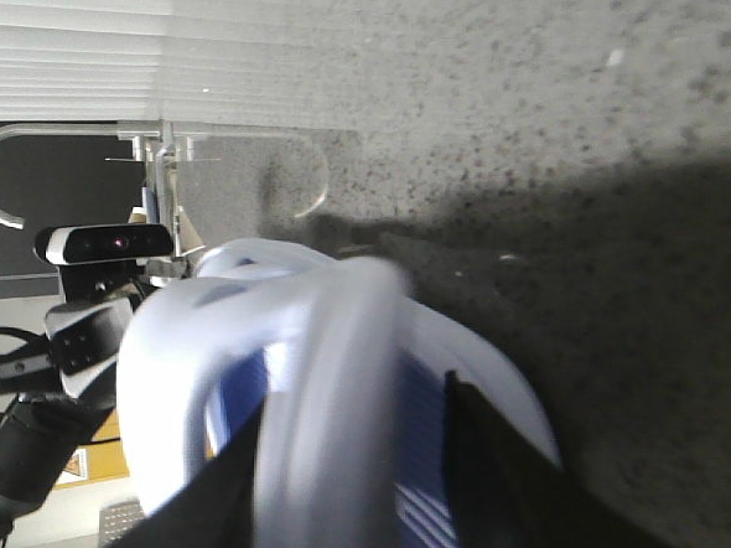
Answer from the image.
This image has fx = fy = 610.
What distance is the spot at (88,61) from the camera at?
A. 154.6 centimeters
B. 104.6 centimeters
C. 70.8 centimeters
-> B
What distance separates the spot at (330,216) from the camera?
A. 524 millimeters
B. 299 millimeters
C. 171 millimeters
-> B
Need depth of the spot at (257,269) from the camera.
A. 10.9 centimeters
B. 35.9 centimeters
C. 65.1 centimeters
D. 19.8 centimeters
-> D
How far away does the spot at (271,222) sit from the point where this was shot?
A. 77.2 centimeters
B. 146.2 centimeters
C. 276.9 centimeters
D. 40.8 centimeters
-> D
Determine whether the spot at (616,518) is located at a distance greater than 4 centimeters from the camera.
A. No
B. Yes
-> B
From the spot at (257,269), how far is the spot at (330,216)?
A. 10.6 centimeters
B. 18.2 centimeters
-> A
